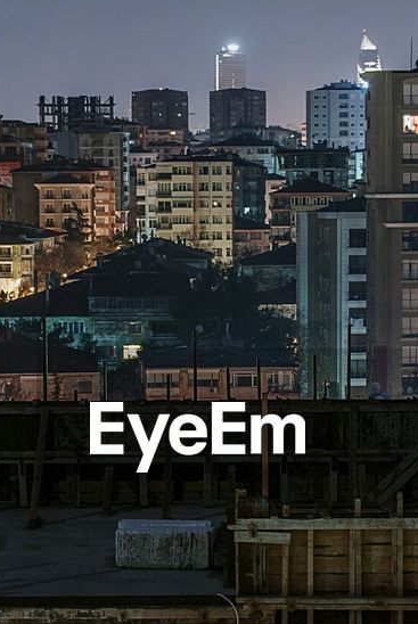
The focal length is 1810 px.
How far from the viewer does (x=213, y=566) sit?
25.1 meters

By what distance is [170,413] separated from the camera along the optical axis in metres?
32.2

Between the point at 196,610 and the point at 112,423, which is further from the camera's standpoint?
the point at 112,423

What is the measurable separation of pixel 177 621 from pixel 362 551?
2390 mm

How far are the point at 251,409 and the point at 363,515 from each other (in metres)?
11.4

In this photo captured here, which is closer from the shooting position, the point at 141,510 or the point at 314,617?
the point at 314,617

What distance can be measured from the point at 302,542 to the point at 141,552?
4.48 m

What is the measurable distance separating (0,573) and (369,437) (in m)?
10.3

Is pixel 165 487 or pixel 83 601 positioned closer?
pixel 83 601

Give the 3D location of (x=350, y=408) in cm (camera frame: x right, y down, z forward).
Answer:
(261, 178, 3343)

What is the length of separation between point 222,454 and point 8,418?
13.8 ft

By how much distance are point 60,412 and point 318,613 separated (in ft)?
42.3

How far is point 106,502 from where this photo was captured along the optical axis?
31.2m

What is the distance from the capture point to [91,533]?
28.9 m

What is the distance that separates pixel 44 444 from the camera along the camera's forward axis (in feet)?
108

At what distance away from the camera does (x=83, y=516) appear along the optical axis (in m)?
30.8

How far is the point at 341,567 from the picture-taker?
21.3 m

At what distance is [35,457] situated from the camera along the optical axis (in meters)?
32.3

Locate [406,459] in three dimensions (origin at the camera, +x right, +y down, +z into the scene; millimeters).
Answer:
(3272, 2450, 29971)

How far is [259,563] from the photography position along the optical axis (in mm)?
21068

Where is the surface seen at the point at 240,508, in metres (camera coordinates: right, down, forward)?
(0.37, 2.30, 21.06)
